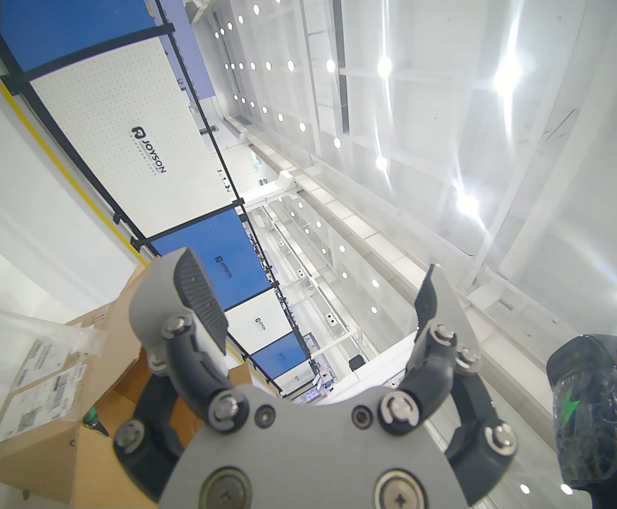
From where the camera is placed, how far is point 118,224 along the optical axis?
214.6 centimetres

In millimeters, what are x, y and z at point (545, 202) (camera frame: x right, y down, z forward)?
(4891, -1118, 4557)

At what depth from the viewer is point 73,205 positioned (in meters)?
1.609

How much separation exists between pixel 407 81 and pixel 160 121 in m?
6.968

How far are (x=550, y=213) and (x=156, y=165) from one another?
692.8 cm

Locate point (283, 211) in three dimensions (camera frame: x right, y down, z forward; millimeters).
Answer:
(-1840, -2589, 13813)

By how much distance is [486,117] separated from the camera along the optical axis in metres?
4.990

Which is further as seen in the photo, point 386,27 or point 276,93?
point 276,93

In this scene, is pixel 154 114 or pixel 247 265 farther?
pixel 247 265

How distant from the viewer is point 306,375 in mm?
6595

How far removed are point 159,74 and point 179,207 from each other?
1.131 metres

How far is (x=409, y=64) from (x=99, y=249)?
7.822 metres

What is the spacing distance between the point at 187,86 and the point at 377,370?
808.2 centimetres

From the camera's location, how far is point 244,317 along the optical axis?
150.02 inches

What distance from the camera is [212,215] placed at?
100.29 inches

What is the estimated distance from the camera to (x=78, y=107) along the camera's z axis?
1564 mm

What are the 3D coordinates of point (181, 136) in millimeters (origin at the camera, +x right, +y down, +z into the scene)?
(-1185, -1056, 1987)

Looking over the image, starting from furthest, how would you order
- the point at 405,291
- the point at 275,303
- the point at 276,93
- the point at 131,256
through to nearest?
the point at 276,93 → the point at 405,291 → the point at 275,303 → the point at 131,256

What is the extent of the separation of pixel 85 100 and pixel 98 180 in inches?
24.70

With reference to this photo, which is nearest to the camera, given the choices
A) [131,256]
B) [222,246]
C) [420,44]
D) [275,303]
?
[131,256]

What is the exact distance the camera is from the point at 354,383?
23.635ft

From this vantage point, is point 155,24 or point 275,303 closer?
point 155,24

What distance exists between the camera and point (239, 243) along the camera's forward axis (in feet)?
9.626
